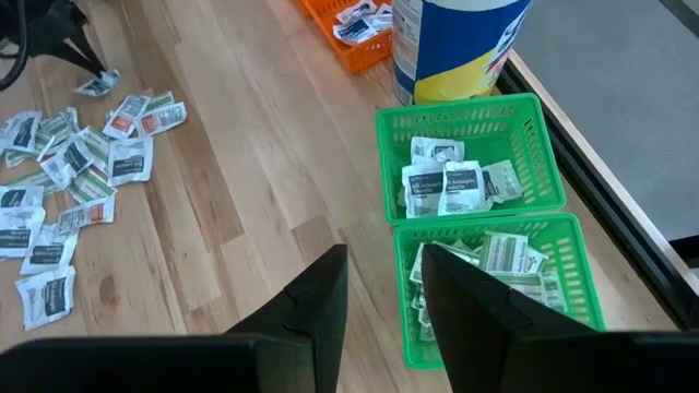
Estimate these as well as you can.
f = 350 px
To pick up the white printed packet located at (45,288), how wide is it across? 5.3 cm
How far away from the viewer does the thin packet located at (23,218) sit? 38.8 cm
